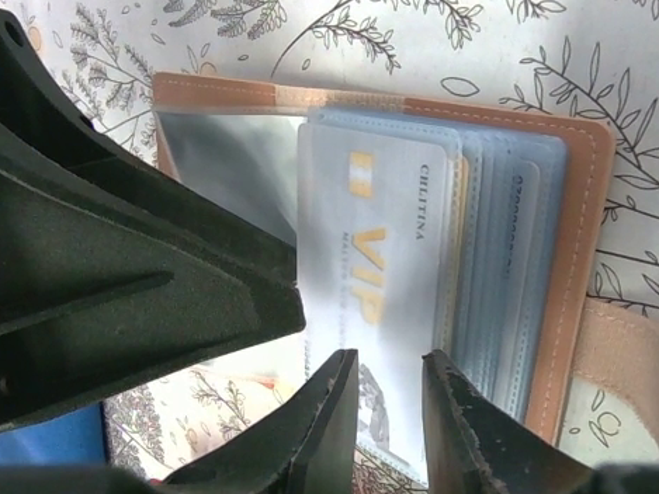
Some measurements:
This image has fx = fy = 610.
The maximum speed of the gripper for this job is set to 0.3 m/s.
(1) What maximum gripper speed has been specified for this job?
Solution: 0.3 m/s
(2) Depth reading at the spot at (x=122, y=306)? Round it.
Solution: roughly 15 cm
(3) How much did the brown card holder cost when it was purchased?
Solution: The purchase price of the card holder cannot be determined from the photo.
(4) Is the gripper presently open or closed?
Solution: It is open, at least partly.
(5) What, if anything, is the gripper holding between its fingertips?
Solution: Nothing appears to be held.
(6) I'd like the distance from the camera to the top card @ (x=381, y=253). Round it.
Solution: roughly 15 cm
(7) how about the spot at (x=642, y=152), is it farther than 20 cm from the camera
True or false?
Solution: false
